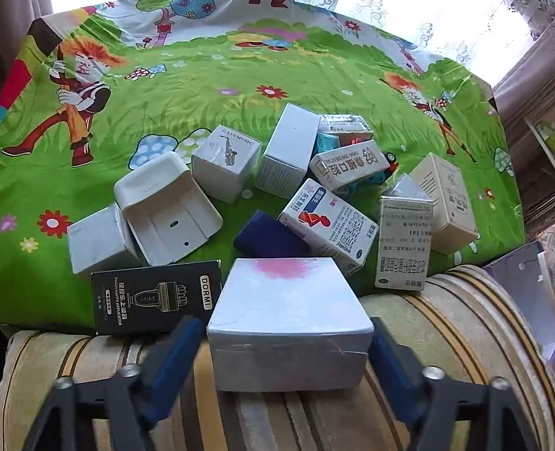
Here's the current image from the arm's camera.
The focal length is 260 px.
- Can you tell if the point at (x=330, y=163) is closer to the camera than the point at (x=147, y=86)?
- Yes
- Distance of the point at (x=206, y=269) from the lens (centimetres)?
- Approximately 14.5 cm
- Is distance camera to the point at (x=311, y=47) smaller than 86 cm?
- Yes
